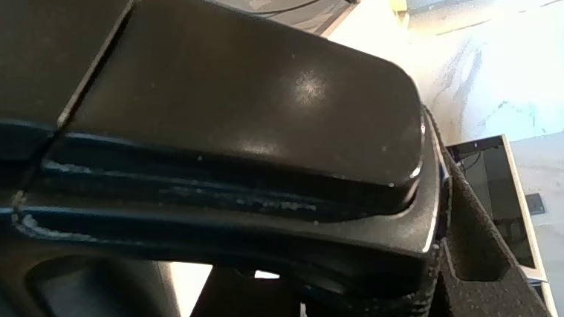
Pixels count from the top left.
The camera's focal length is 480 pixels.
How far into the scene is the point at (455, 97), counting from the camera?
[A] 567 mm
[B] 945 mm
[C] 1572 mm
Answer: [C] 1572 mm
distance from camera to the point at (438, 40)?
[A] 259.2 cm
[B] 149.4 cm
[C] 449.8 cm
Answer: [B] 149.4 cm
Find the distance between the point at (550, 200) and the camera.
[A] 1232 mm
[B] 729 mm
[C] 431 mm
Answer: [A] 1232 mm
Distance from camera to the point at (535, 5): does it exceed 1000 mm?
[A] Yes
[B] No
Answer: [A] Yes
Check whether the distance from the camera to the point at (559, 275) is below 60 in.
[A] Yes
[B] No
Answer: [A] Yes
